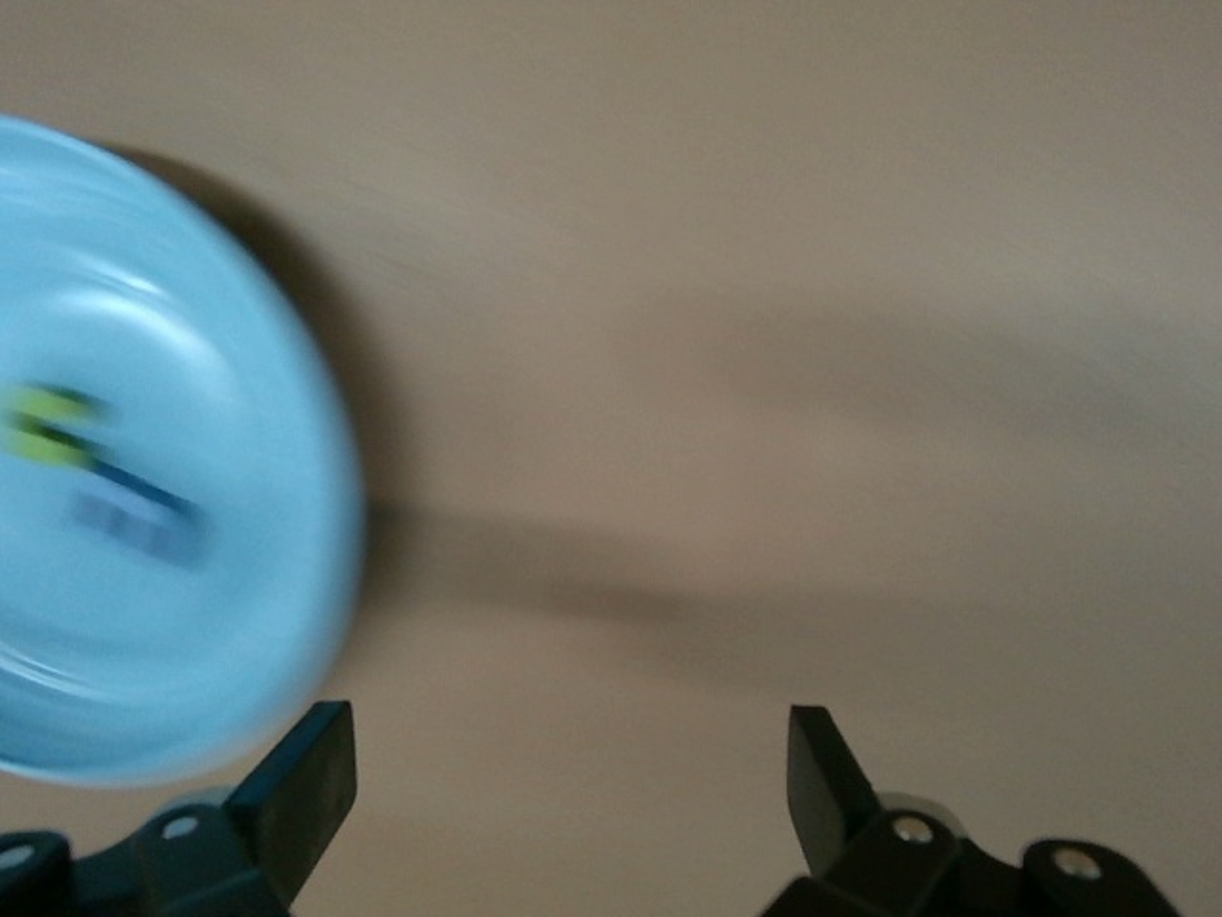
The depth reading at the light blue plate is 9.1 inches.
